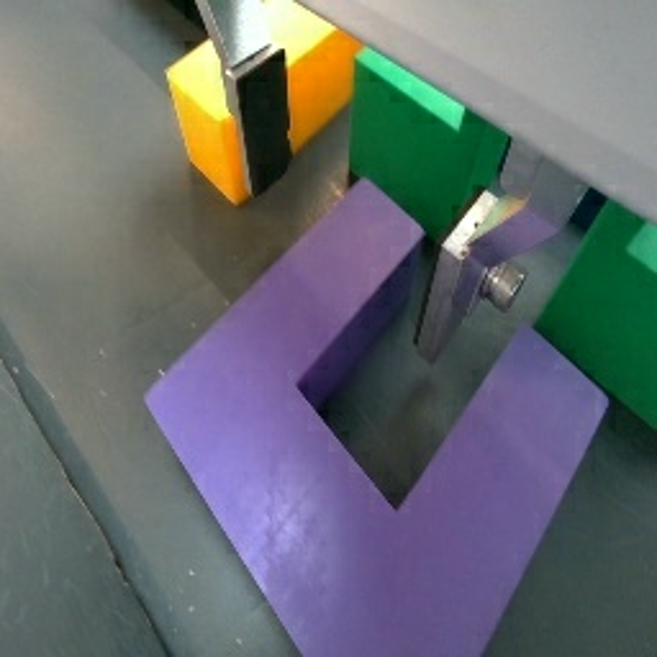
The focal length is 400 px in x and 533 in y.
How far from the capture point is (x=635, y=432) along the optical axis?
146 millimetres

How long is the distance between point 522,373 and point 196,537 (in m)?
0.112

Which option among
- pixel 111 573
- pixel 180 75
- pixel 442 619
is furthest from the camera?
pixel 180 75

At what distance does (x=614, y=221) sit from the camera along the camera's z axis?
4.75 inches

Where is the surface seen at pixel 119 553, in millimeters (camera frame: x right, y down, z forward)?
(-66, 56, 131)

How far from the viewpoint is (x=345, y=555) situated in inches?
4.04

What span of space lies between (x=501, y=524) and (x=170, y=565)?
10.1 cm

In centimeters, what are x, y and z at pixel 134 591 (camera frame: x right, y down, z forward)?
(-5.9, 6.3, 12.6)

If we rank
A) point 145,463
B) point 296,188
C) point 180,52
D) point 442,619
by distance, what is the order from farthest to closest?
point 180,52 > point 296,188 > point 145,463 > point 442,619

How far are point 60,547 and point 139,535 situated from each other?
23 millimetres

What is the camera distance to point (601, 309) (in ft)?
0.451

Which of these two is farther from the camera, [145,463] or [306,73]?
[306,73]

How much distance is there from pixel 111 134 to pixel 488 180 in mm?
191

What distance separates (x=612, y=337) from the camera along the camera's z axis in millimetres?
139

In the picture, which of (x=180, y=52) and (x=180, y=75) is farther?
(x=180, y=52)

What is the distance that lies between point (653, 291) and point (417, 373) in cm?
7.6

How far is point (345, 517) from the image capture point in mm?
107

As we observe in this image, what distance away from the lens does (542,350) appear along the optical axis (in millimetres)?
126

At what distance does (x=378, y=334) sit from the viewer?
0.534 ft

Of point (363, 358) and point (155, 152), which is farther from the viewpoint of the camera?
point (155, 152)

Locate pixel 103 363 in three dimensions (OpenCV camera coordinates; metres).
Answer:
(-0.086, 0.011, 0.158)

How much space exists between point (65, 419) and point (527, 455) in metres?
0.159

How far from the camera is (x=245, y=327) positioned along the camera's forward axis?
0.426 ft
